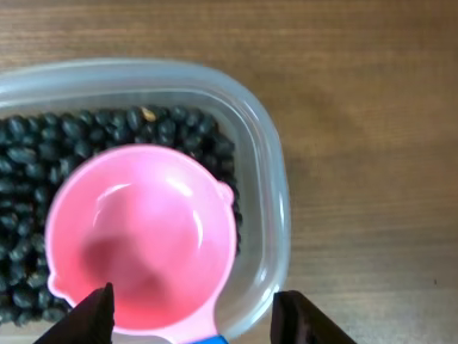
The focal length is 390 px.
sideways offset of the bowl at (111, 83) from fingertips ... 34 millimeters left
Vertical TCP aim correction toward the bowl at (111, 83) (wrist cam) ... up
the bowl at (111, 83) depth (from camera) ... 148 millimeters
